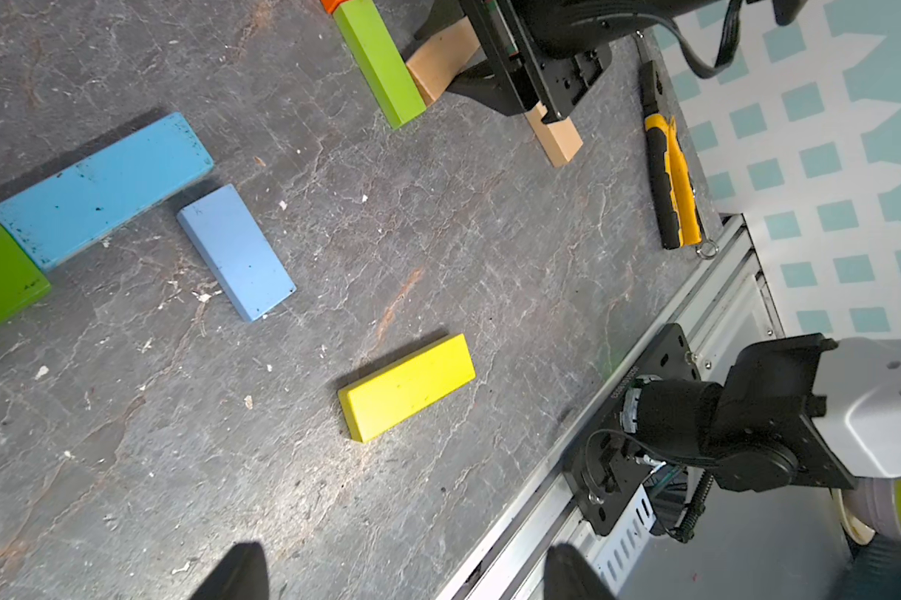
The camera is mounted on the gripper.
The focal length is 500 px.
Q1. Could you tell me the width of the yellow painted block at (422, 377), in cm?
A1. 3.0

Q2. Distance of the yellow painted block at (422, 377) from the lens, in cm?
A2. 29.5

